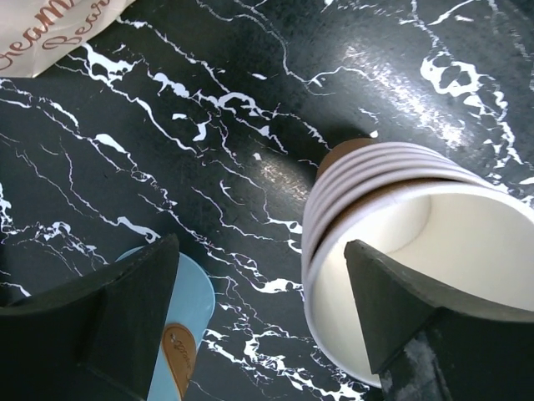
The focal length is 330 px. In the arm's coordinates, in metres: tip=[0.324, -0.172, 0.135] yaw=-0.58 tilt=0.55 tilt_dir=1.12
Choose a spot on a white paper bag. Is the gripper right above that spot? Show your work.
White paper bag: at (39, 29)
Going straight down, the gripper lands at: (278, 179)
Error right in the picture ≈ -0.140 m
Error up in the picture ≈ 0.101 m
Picture right, in the arm's axes = (cos(yaw), sin(yaw)) = (cos(-0.58), sin(-0.58)) = (0.836, -0.548)
Picture up, in the arm's axes = (-sin(yaw), cos(yaw)) = (0.548, 0.836)
Move = error right × picture right + error up × picture up = -0.140 × (0.836, -0.548) + 0.101 × (0.548, 0.836) = (-0.062, 0.161) m
Goal = tip + move = (0.324, -0.172) + (-0.062, 0.161) = (0.262, -0.011) m
Distance to move = √((-0.062)² + 0.161²) = 0.173 m
Lined up (within 0.02 m)? 0.173 ≥ 0.02, so no
